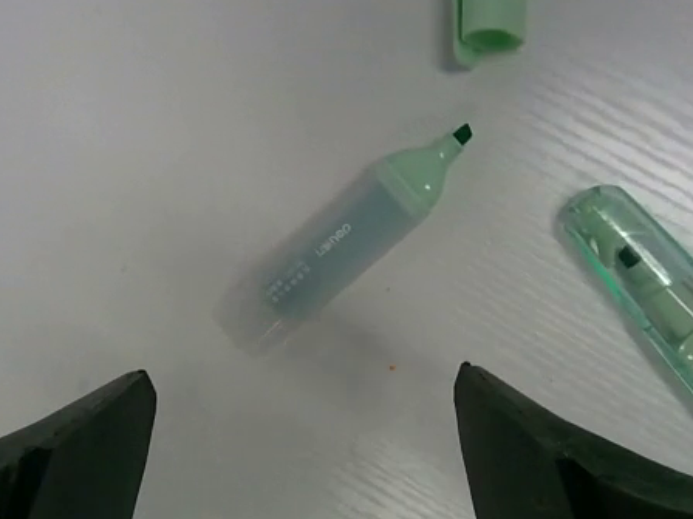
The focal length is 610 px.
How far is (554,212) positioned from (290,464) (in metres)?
0.122

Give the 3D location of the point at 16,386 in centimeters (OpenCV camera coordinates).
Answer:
(-12.7, 4.9, 22.7)

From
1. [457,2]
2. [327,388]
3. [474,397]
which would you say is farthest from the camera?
[327,388]

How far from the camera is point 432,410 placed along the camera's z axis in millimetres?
201

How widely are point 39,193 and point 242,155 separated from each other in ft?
0.260

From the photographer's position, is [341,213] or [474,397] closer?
[474,397]

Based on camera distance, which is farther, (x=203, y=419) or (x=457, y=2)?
(x=203, y=419)

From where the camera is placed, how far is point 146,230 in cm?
21.5

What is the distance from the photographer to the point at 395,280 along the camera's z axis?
202 millimetres

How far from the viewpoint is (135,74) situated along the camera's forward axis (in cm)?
21.4

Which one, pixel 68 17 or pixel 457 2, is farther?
pixel 68 17

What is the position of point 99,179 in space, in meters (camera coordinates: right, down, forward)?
(-0.088, -0.028, 0.218)

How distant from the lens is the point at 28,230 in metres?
0.223

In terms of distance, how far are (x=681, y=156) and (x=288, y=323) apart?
132 millimetres

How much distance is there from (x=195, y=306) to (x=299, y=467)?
2.65 inches

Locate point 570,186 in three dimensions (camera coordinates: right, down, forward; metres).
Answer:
(0.069, -0.022, 0.192)

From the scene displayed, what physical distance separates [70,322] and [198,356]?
5.2 cm

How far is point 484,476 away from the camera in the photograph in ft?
0.406

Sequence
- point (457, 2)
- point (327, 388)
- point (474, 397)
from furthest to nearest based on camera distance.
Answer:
point (327, 388)
point (457, 2)
point (474, 397)

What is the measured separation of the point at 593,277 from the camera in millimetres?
192

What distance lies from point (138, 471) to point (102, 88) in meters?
0.141

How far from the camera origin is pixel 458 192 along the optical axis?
19.8cm

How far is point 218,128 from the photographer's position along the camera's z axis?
210 millimetres
